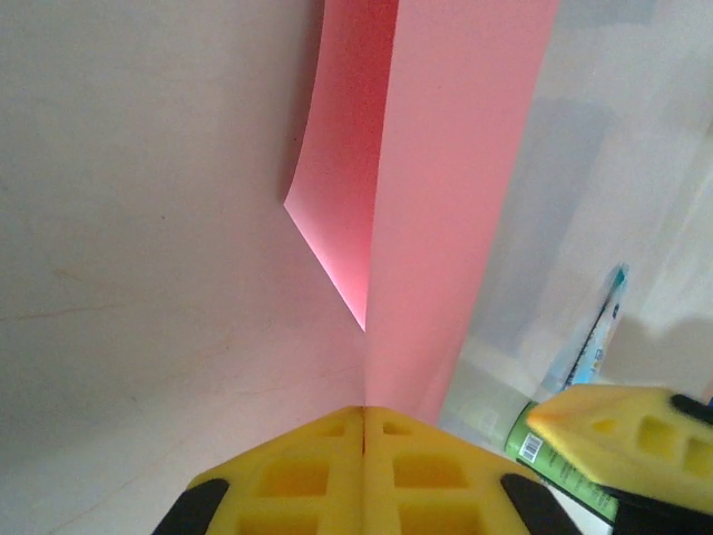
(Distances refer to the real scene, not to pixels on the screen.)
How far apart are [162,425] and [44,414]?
0.077 ft

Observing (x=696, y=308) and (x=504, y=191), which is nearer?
(x=504, y=191)

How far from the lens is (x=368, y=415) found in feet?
0.277

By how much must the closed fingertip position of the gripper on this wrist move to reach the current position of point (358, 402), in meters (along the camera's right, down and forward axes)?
(-0.001, 0.011, 0.053)

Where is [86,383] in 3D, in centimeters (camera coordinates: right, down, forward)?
(-4.7, 2.0, 7.5)

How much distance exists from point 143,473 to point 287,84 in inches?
3.34

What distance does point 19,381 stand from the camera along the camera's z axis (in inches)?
2.65

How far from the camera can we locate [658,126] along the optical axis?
32.5 cm

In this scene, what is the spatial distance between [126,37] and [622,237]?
0.412 meters

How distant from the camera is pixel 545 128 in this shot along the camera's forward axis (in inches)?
6.93

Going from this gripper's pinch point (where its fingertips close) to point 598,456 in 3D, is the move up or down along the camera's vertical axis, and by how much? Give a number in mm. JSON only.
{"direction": "down", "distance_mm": 22}

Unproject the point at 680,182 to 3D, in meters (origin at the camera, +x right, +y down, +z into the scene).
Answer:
(0.376, -0.098, 0.504)

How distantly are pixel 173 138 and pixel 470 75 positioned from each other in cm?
8.2

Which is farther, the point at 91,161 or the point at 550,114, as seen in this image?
the point at 550,114

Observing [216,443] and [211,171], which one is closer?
[211,171]

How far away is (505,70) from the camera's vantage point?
130 millimetres

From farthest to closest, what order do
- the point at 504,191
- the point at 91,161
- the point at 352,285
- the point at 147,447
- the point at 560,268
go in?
1. the point at 560,268
2. the point at 504,191
3. the point at 352,285
4. the point at 147,447
5. the point at 91,161

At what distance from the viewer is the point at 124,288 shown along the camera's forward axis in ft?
0.242

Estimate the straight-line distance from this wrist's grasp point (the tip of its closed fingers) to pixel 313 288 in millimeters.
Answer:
36

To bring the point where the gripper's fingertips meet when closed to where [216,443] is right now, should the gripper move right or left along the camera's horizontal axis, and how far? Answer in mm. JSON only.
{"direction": "left", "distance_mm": 35}

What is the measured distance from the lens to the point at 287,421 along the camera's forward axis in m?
0.122

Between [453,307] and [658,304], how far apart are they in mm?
569

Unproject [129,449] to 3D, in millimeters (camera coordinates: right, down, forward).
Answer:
(-46, 37, 87)

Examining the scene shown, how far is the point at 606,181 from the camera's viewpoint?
0.274 meters

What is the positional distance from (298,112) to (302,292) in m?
0.042

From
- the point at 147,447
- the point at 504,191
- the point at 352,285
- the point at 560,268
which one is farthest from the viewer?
the point at 560,268

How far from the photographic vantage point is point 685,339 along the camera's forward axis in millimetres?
578
